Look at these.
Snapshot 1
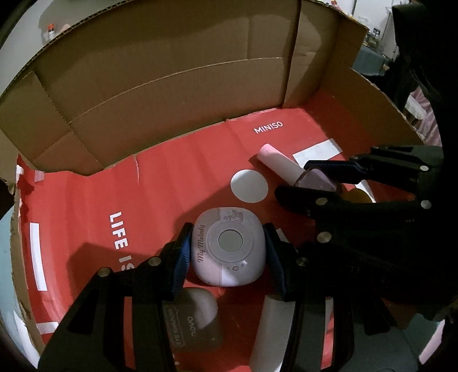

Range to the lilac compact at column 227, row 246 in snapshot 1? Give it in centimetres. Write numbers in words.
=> Nine centimetres.
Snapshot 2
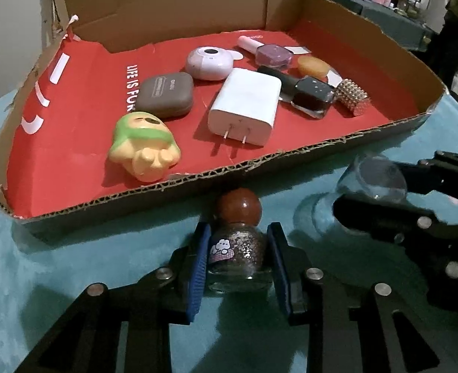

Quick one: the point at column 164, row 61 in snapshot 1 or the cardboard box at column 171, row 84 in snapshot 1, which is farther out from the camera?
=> The cardboard box at column 171, row 84 in snapshot 1.
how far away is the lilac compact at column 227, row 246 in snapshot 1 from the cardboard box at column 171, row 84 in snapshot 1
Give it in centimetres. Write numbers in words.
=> Twelve centimetres.
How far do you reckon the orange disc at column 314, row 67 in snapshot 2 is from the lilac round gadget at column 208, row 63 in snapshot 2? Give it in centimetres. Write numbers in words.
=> Eleven centimetres.
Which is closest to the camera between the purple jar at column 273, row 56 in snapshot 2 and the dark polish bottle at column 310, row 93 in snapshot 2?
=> The dark polish bottle.
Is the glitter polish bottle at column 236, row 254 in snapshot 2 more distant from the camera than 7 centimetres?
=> Yes.
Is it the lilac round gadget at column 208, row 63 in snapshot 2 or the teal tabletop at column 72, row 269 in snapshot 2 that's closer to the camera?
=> The teal tabletop.
